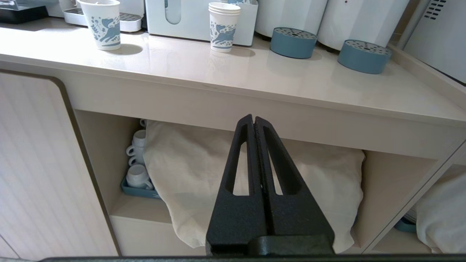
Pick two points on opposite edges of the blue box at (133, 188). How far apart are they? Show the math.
Actual size ≈ 12.1 cm
Edges: (120, 182), (154, 198)
Size in the image = √((154 − 120)² + (198 − 182)²) = 38 px
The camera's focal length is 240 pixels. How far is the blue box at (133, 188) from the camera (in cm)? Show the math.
Distance = focal length × actual size ÷ size in the image = 240 × 12.1 ÷ 38 = 76.4 cm
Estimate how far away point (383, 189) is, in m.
0.70
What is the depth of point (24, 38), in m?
0.51
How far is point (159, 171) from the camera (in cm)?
74.3
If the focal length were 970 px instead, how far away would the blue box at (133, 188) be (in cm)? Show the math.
Distance = focal length × actual size ÷ size in the image = 970 × 12.1 ÷ 38 = 308.9 cm
